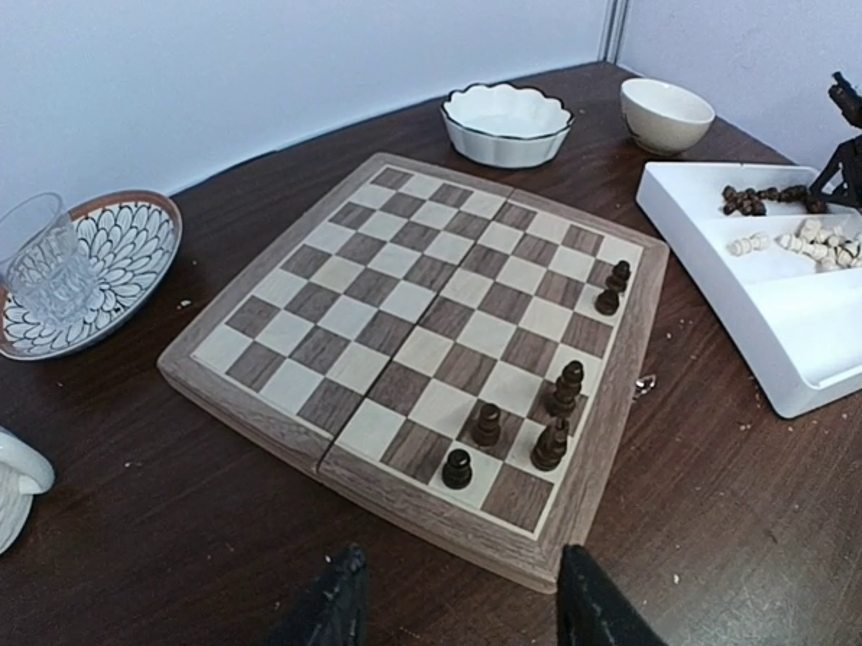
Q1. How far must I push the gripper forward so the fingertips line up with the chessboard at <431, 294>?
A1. Estimated 24.4 cm.

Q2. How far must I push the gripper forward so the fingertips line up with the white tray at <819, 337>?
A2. Estimated 24.9 cm.

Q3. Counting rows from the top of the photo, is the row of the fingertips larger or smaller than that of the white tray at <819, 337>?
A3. The row number is larger for the fingertips.

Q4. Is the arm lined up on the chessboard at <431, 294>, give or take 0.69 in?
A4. No.

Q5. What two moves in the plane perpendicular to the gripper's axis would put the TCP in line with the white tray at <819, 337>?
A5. Move 31.2 cm right and 7.3 cm down.

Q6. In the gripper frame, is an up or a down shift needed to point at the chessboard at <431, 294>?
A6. The gripper should go down.

